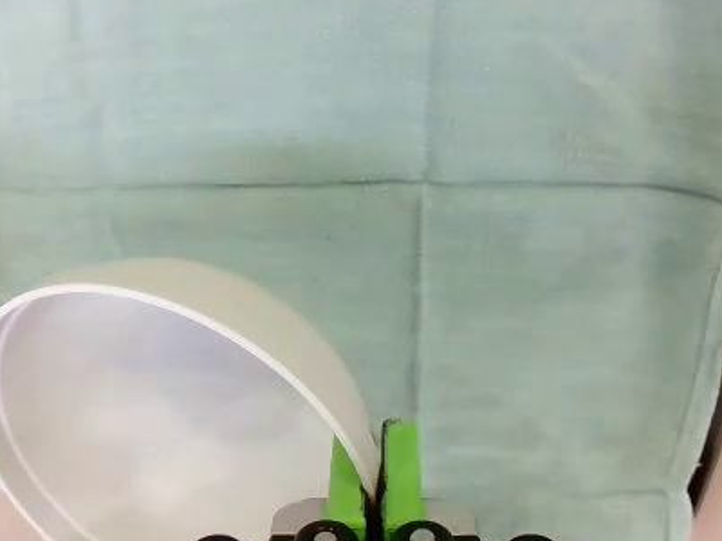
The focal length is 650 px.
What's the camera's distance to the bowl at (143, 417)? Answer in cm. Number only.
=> 17.7
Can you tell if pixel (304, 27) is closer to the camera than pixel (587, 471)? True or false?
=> True
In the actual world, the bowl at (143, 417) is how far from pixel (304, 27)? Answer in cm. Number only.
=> 12.0
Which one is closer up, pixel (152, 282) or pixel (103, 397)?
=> pixel (152, 282)
